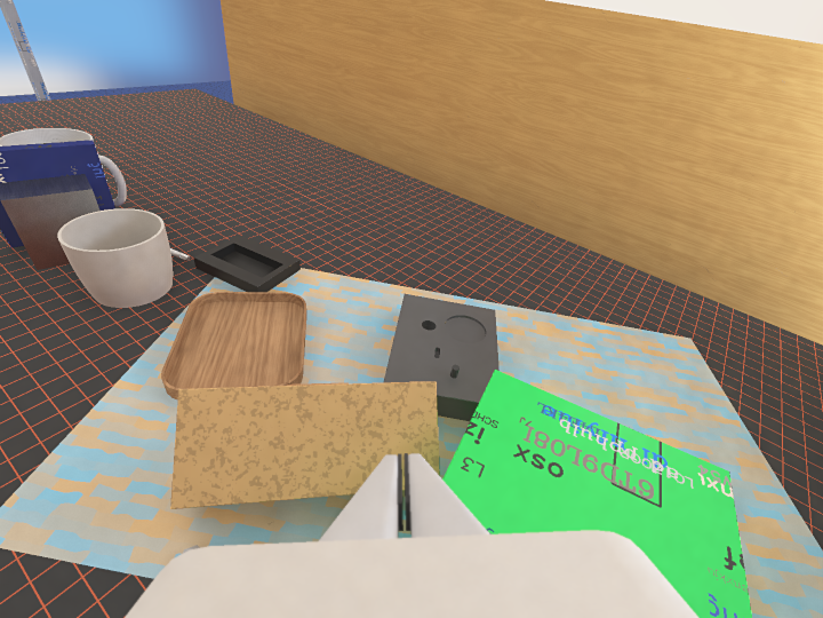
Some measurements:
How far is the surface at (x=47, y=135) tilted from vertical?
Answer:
0°
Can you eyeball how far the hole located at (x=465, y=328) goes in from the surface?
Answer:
0.3 centimeters
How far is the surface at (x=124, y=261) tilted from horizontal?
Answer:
89°
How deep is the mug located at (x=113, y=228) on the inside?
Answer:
6.6 centimeters
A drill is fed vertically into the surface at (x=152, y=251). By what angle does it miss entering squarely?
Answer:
89°
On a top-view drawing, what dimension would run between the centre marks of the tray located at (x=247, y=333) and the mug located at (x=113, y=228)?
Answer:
16.3 centimeters
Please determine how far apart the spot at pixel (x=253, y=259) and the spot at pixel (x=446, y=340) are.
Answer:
28.0 centimeters
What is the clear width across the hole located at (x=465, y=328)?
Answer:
4.5 centimeters
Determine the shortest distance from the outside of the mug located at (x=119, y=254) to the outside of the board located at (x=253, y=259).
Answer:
2.6 centimeters
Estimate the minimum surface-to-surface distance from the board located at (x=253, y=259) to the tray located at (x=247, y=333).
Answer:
0.8 centimeters
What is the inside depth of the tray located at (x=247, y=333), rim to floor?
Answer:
1.2 centimeters
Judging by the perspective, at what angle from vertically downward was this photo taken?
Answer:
52°
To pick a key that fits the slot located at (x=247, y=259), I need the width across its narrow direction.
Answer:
3.7 centimeters
